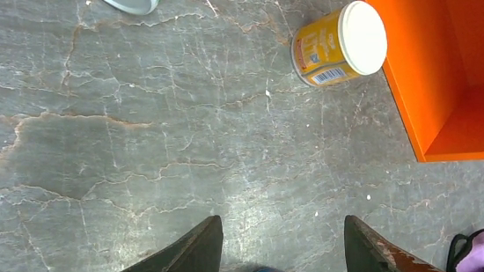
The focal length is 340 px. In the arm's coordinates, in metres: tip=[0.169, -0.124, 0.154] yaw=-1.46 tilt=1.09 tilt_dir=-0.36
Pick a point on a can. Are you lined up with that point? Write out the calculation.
Can: pixel (341, 47)
Going straight down, the gripper lands at: (153, 209)
Error right in the picture ≈ 0.141 m
Error up in the picture ≈ 0.141 m
Picture right, in the arm's axes = (cos(yaw), sin(yaw)) = (cos(-1.46), sin(-1.46)) = (0.111, -0.994)
Picture up, in the arm's axes = (-sin(yaw), cos(yaw)) = (0.994, 0.111)
Move = error right · picture right + error up · picture up = 0.141 · (0.111, -0.994) + 0.141 · (0.994, 0.111) = (0.156, -0.125) m
Target = tip + move = (0.169, -0.124) + (0.156, -0.125) = (0.325, -0.249) m
Distance to move = √(0.156² + (-0.125)²) = 0.200 m
Lined up (within 0.02 m)? 0.200 ≥ 0.02, so no
